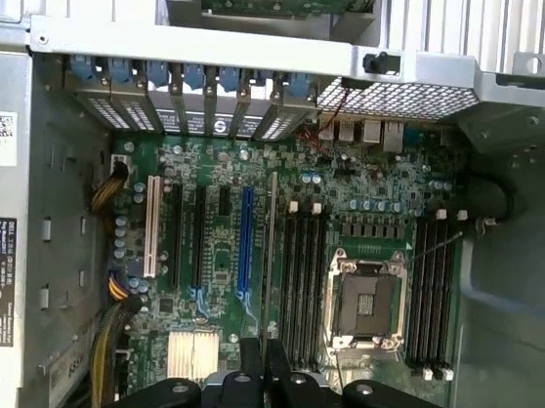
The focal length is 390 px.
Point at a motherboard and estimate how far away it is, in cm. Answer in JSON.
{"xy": [322, 248], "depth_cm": 34.8}
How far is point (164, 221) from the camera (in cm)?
33.6
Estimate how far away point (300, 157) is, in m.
0.344
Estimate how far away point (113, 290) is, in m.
0.300
